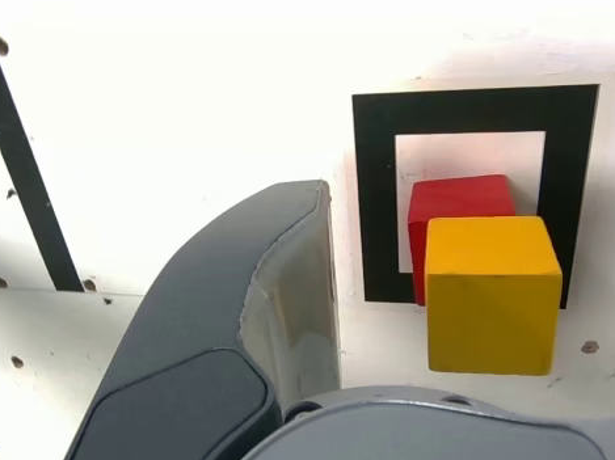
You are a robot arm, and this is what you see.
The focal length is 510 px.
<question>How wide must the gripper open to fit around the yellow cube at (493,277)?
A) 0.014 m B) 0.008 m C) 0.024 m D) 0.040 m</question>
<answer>D)</answer>
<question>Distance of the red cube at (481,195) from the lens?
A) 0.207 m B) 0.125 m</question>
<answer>A)</answer>
